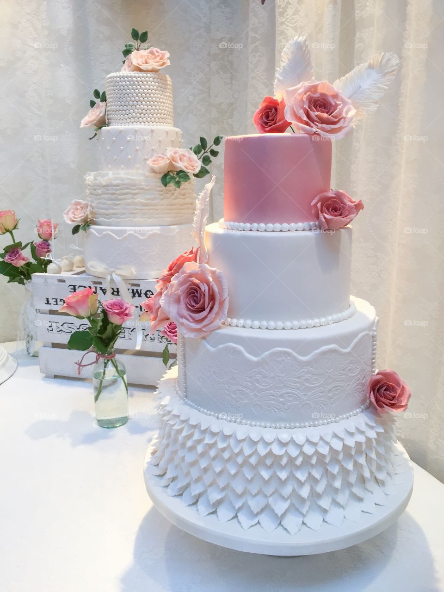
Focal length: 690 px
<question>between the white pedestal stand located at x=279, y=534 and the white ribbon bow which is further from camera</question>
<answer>the white ribbon bow</answer>
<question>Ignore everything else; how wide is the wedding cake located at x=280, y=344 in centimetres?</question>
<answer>29.0 cm</answer>
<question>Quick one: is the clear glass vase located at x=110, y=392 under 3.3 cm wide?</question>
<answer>no</answer>
